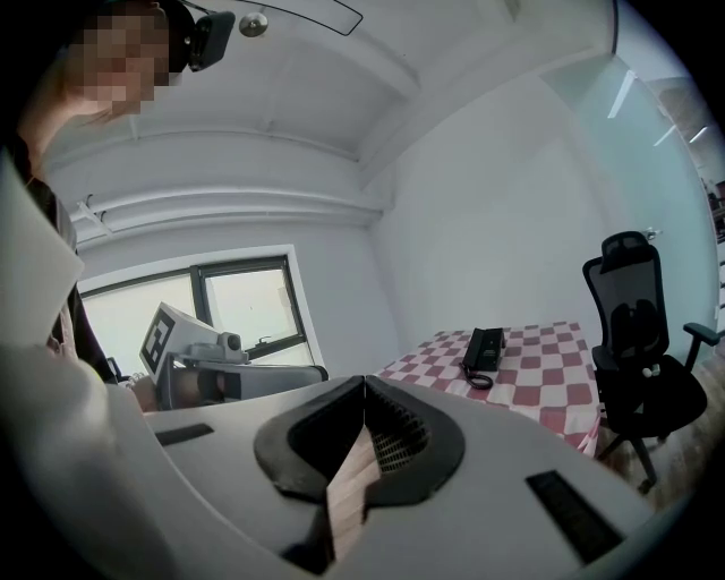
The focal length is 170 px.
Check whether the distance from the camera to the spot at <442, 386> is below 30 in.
yes
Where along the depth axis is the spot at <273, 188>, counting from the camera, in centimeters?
104.6 cm
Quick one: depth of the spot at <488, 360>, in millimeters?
499 mm
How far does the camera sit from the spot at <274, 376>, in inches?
4.2 in
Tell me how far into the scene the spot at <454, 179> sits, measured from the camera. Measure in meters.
1.267 m
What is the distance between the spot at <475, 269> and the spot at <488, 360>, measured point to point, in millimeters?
1060 mm
